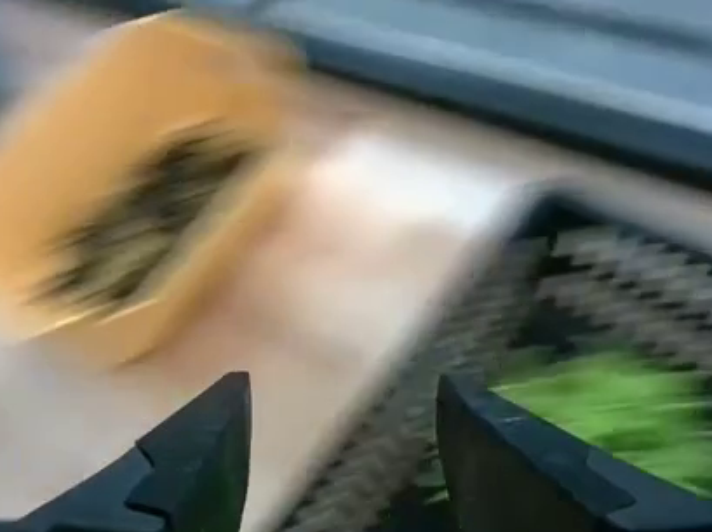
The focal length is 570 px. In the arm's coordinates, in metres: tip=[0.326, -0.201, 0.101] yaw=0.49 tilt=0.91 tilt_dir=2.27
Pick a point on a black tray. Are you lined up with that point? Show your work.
Black tray: pixel (683, 305)
Where the gripper would land, going straight down: (409, 506)
Error right in the image ≈ 0.091 m
Error up in the image ≈ 0.051 m
Image right, in the arm's axes = (cos(yaw), sin(yaw)) = (cos(0.49), sin(0.49)) = (0.882, 0.471)
Image up, in the arm's axes = (-sin(yaw), cos(yaw)) = (-0.471, 0.882)
Move = error right * image right + error up * image up = 0.091 * (0.882, 0.471) + 0.051 * (-0.471, 0.882) = (0.056, 0.088) m
Goal = tip + move = (0.326, -0.201) + (0.056, 0.088) = (0.382, -0.113) m
Length of the move = sqrt(0.056^2 + 0.088^2) = 0.104 m
Lined up (within 0.02 m)? 0.104 >= 0.02, so no
